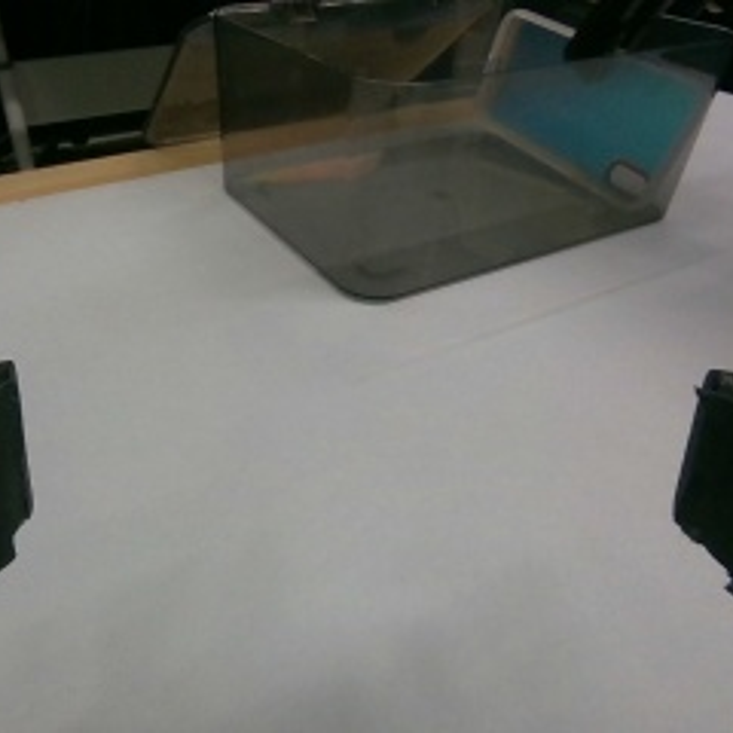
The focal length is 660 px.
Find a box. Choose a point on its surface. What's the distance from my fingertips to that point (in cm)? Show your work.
Where the fingertips would meet: at (350, 405), depth ≈ 11.2 cm
Box: at (441, 151), depth ≈ 27.1 cm
Ahead = object depth - fingertip depth = 27.1 - 11.2 = 15.9 cm
Right of the fingertips ≈ 5.3 cm
Down from the fingertips ≈ -9.5 cm
Total distance = √(ahead² + right² + down²) = √(15.9² + 5.3² + (-9.5)²) = 19.3 cm
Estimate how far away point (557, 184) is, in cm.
31.8
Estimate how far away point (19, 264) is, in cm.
32.9
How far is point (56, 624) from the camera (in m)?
0.18
